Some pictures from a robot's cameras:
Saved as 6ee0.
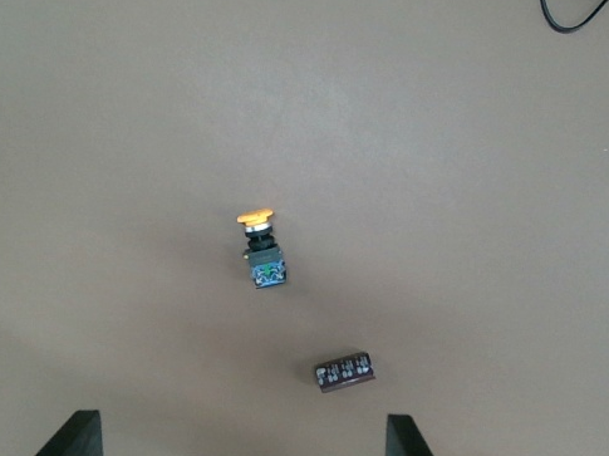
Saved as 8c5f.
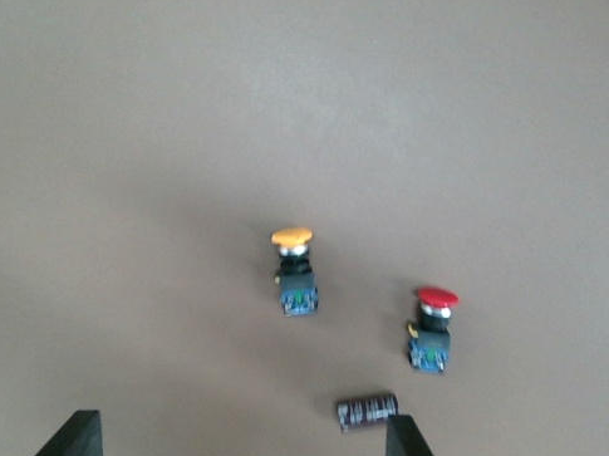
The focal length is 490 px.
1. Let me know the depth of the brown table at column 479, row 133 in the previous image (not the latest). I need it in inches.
20.9 in
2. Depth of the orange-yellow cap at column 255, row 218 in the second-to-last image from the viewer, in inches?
20.0 in
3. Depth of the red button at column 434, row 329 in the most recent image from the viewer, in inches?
18.8 in
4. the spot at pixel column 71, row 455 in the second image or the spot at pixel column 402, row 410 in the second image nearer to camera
the spot at pixel column 71, row 455 in the second image
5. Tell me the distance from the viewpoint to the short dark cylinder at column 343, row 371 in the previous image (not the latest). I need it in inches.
20.9 in
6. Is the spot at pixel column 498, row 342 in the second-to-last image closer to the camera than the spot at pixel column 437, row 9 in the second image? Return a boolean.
false
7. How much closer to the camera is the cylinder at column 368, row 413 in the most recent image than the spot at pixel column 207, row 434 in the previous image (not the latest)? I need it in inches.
3.0 in
